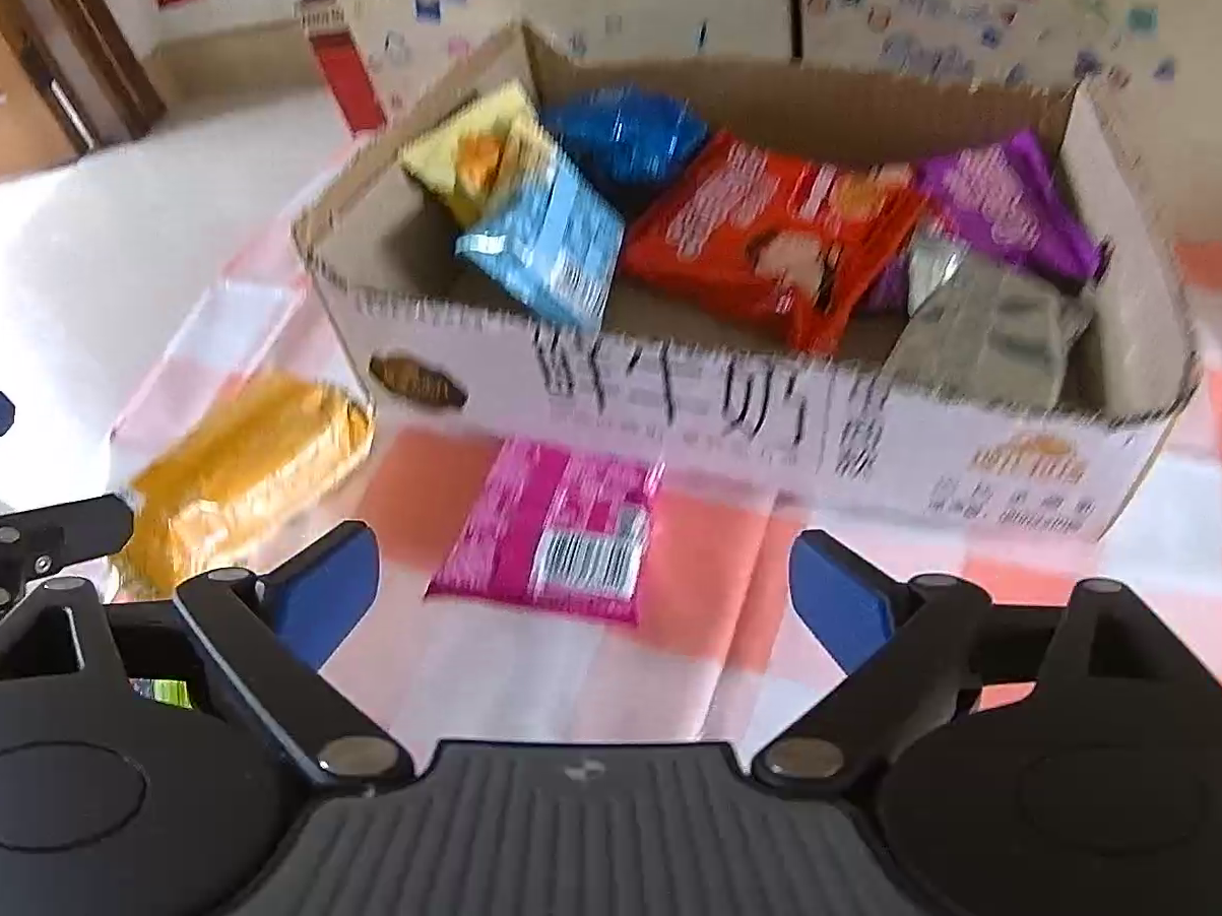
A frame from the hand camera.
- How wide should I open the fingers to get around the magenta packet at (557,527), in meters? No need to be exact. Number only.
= 0.06
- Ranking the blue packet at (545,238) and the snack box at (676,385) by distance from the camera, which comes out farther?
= blue packet
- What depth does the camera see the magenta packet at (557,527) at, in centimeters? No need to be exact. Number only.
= 24
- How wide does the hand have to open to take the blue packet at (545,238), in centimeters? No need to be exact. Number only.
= 6
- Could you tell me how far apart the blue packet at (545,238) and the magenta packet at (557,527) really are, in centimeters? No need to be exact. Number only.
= 10
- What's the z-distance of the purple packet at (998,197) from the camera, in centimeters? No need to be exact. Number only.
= 27
